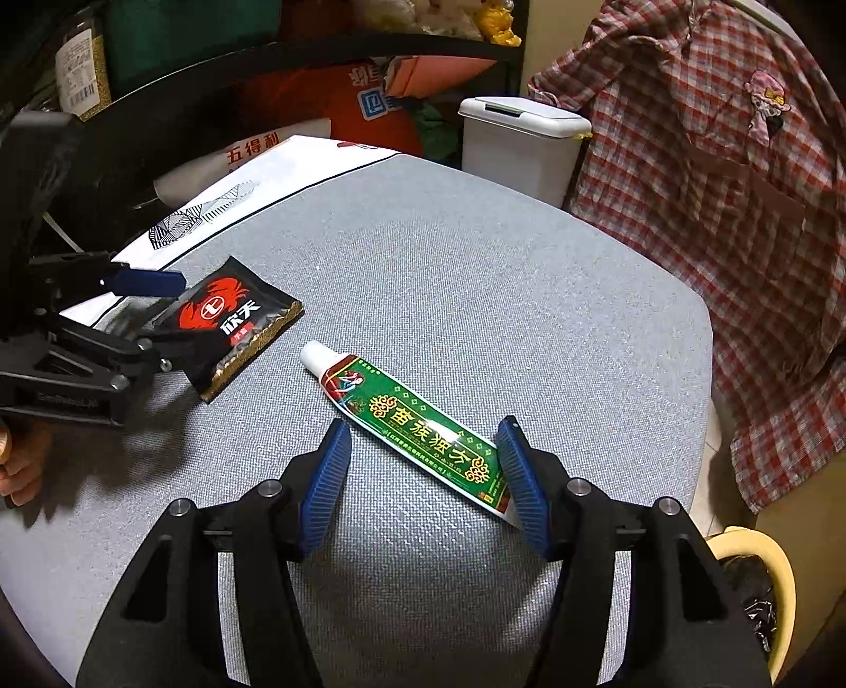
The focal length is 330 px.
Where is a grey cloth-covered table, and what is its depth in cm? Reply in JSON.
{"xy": [476, 254], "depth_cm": 20.2}
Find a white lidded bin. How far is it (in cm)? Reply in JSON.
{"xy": [521, 143], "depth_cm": 43.1}
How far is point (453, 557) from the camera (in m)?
0.099
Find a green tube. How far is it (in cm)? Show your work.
Pixel: (418, 424)
Edges: (399, 453), (431, 405)
Size in pixels = √((431 − 399)² + (453 − 405)²) = 58 px
Real size ≈ 2.3 cm
Depth = focal length × real size ÷ size in pixels = 330 × 2.3 ÷ 58 = 13.1 cm
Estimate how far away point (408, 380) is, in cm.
14.4
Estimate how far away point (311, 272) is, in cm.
18.7
